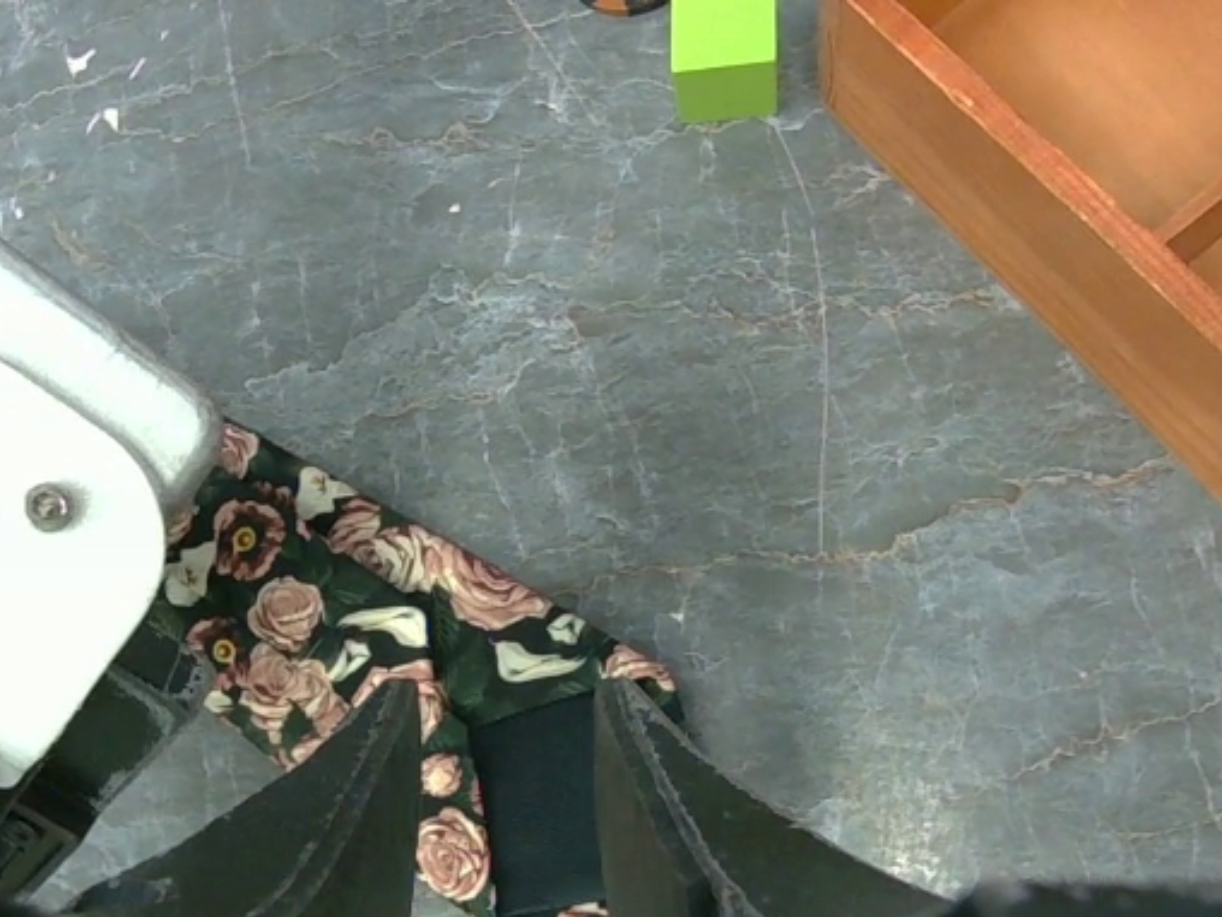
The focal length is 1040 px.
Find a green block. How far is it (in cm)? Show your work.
Location: (725, 61)
Edge pixels: (672, 61), (778, 61)
Apparent span = 778 - 672 = 106 px
Physical span ≈ 2.5 cm
Depth = focal length · physical span / apparent span = 1040 · 2.5 / 106 = 24.5 cm
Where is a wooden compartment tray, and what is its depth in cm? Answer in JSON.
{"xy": [1187, 398], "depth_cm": 21.1}
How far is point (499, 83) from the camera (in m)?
0.288
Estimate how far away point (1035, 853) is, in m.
0.230
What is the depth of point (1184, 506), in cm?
23.1
